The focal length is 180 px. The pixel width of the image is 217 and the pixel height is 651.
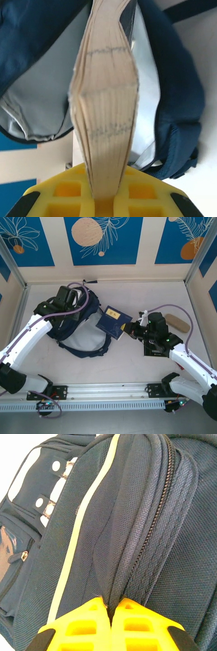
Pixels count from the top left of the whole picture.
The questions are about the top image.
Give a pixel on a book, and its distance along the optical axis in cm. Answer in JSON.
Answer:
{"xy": [105, 90], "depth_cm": 5.5}

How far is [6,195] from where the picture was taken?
2.153 feet

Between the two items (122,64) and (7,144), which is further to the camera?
(7,144)

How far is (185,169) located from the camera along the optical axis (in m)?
0.253

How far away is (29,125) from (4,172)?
0.514 metres

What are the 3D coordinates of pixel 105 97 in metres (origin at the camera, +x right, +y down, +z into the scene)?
(-0.001, -0.003, 0.056)

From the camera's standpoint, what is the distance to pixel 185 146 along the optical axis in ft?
0.691

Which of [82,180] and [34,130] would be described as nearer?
[82,180]

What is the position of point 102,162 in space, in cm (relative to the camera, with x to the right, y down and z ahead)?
(-0.2, 1.9, 6.2)

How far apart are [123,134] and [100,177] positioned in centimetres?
1.8

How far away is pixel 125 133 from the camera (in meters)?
0.061

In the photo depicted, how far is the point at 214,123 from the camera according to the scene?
0.240 meters

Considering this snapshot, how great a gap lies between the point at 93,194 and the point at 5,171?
0.740 metres

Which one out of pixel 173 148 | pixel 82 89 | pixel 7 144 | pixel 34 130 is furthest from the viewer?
pixel 7 144

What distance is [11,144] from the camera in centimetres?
66.5

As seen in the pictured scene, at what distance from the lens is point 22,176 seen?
0.685m

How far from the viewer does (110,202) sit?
6.7 centimetres

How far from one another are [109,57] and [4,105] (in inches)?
8.58
